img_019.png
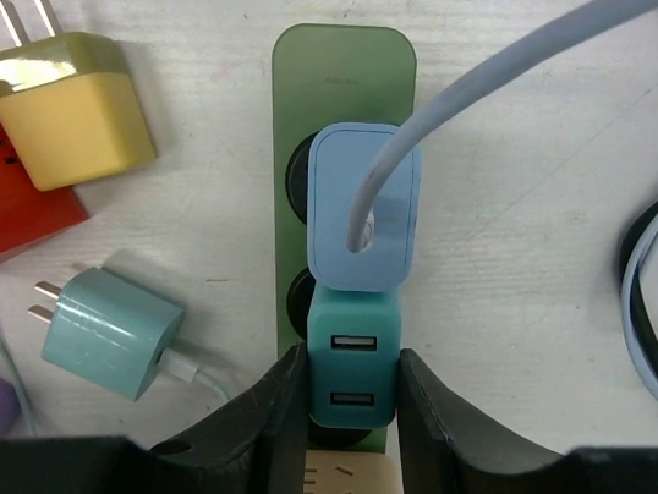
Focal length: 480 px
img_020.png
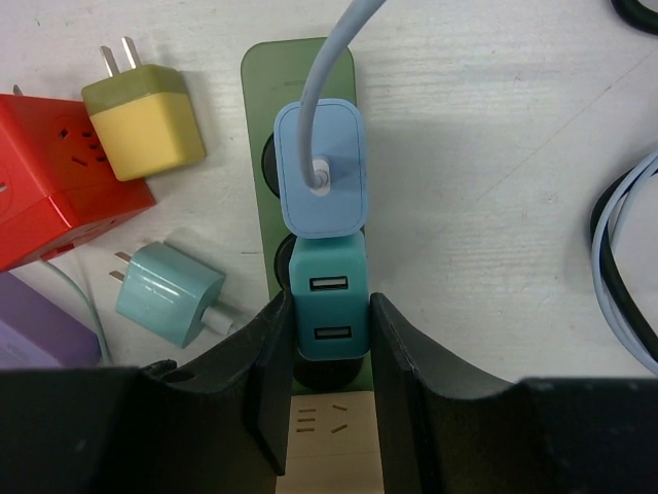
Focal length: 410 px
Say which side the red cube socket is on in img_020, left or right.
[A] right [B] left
[B] left

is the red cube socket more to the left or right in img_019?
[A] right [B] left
[B] left

